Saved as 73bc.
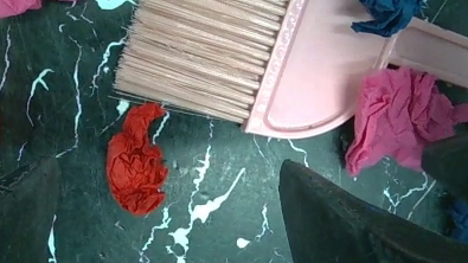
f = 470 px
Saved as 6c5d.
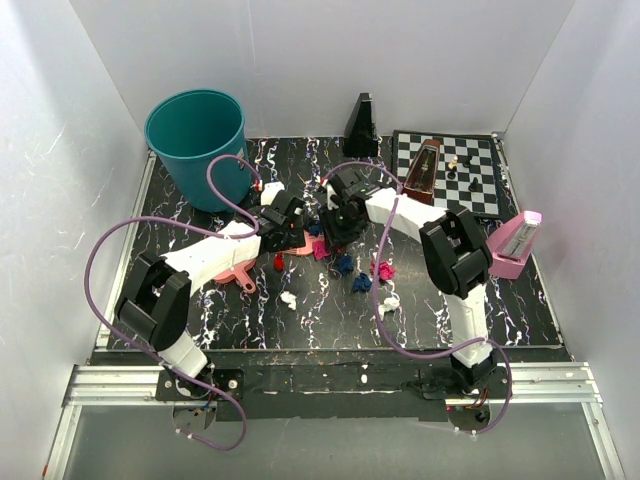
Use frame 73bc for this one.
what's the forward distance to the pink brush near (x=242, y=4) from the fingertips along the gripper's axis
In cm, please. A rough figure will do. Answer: 8 cm
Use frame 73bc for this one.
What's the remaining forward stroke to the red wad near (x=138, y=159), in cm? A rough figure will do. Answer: 3 cm
